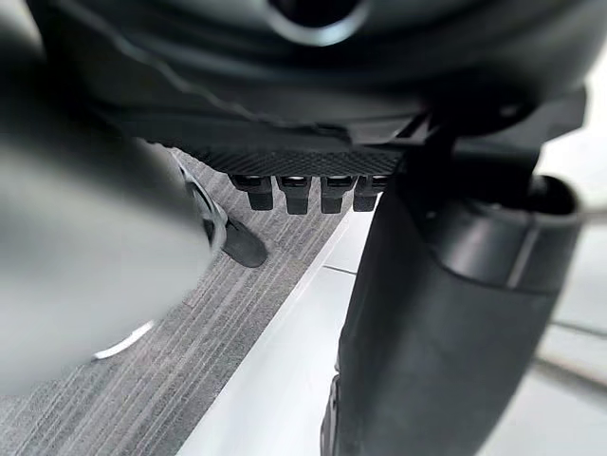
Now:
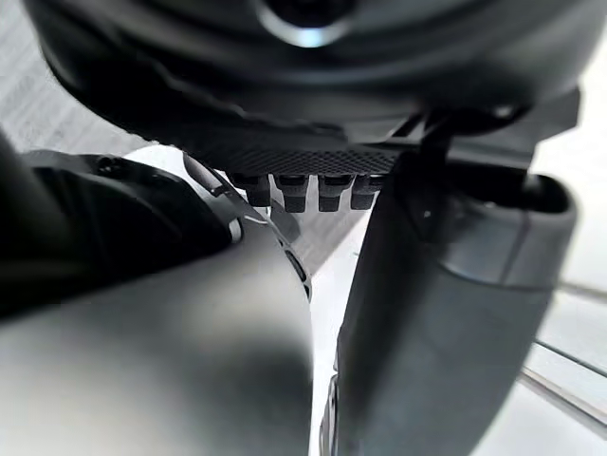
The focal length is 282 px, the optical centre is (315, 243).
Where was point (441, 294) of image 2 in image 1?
on the gripper
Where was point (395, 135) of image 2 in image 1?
on the gripper
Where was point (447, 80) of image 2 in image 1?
on the gripper
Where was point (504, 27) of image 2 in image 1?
on the gripper
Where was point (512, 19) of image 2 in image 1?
on the gripper
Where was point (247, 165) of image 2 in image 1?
on the gripper
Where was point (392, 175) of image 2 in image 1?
on the gripper
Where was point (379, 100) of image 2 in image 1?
on the gripper
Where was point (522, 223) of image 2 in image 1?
on the gripper
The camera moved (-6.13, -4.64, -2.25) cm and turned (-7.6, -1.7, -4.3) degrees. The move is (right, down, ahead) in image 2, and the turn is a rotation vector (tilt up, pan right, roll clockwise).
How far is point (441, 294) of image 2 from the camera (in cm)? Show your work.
Same point in image 1: it moves with the camera, so can't triangulate
Depth ≈ 4.9 cm
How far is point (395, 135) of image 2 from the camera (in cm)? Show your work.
Same point in image 1: it moves with the camera, so can't triangulate
Depth ≈ 5.7 cm
